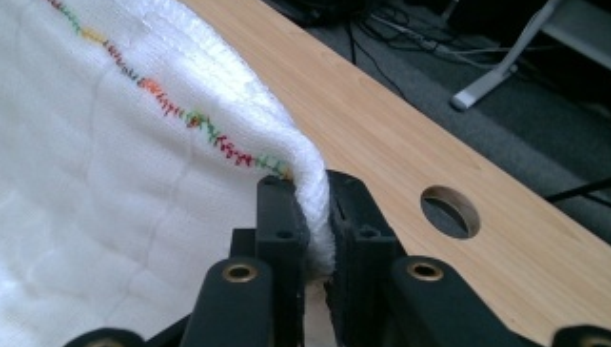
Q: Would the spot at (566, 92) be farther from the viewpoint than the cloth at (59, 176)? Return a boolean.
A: True
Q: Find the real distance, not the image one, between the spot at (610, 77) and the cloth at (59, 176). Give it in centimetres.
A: ~216.5 centimeters.
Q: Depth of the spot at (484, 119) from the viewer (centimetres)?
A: ~164.2 centimeters.
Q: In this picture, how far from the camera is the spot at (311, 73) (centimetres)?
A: ~39.5 centimeters.
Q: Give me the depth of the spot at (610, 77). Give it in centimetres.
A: ~180.9 centimeters.
